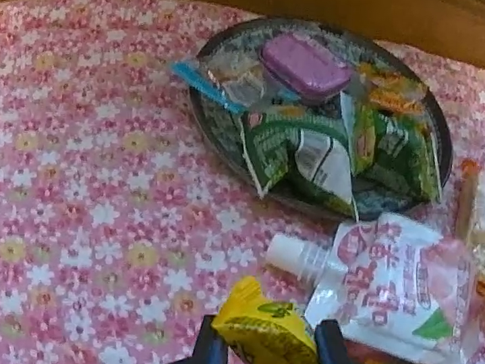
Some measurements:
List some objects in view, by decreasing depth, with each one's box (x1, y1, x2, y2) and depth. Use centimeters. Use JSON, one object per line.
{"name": "purple soap bar", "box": [261, 33, 352, 103], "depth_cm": 25.6}
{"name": "orange snack packet", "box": [357, 63, 428, 115], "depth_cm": 25.5}
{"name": "blue clear snack packet", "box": [172, 50, 299, 115], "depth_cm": 23.2}
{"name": "dark round plate", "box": [190, 18, 453, 221], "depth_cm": 22.5}
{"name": "green snack packet", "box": [351, 104, 442, 201], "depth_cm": 22.0}
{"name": "green snack packet", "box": [241, 105, 358, 219], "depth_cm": 19.0}

